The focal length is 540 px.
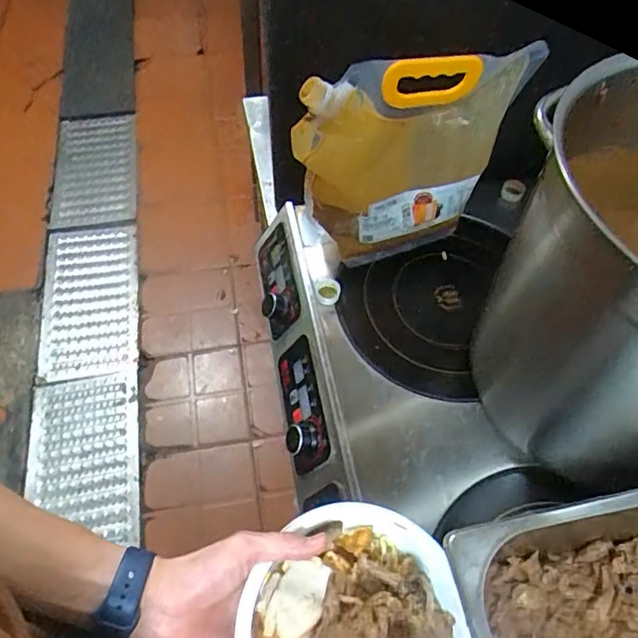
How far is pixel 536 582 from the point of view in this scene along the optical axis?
46.2cm

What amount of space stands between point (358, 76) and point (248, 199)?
1470mm

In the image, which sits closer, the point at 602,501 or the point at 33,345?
the point at 602,501

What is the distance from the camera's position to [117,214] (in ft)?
6.642

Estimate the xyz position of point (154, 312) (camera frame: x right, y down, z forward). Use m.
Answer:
(-0.531, -0.020, 1.742)

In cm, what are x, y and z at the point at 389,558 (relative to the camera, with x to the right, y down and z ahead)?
(5.7, 19.2, 43.2)

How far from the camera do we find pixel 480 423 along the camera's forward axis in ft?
1.946

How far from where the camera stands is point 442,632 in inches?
15.90

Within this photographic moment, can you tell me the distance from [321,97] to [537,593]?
0.480 metres

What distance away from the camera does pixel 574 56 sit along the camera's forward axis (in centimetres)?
55.9

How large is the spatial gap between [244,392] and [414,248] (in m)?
0.996

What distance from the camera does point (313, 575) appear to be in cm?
40.5

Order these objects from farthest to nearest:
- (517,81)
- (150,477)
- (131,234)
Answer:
(131,234), (150,477), (517,81)

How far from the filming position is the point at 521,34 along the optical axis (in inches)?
18.12

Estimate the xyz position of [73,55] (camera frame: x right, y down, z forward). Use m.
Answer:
(-1.097, -1.176, 2.408)

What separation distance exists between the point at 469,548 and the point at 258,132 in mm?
839

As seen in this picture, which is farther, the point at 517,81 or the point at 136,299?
the point at 136,299

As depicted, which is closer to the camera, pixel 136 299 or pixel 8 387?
pixel 8 387

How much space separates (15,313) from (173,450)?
2.384ft

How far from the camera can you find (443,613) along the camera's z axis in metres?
0.411

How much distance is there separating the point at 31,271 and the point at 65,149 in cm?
71.5

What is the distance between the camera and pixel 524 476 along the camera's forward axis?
0.575 m

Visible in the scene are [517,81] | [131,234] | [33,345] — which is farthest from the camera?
[131,234]
